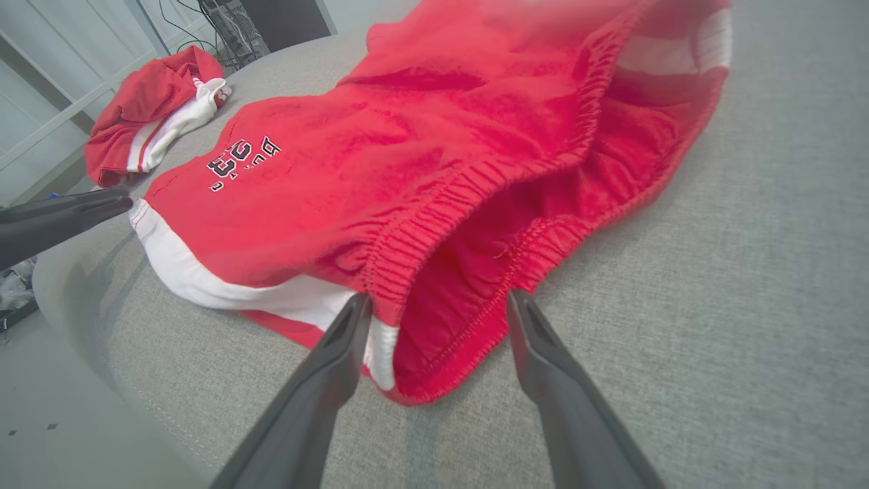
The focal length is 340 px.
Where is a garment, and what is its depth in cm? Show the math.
Position in the image: (170, 97)
Opposite edges: (87, 167), (214, 59)
Apparent size = sqrt((214 - 87)^2 + (167 - 59)^2) = 167 px
Physical size: about 17.5 cm
Distance from the camera = focal length * physical size / apparent size = 340 * 17.5 / 167 = 35.6 cm
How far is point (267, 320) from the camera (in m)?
0.167
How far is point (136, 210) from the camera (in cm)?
25.5
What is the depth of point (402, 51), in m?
0.228
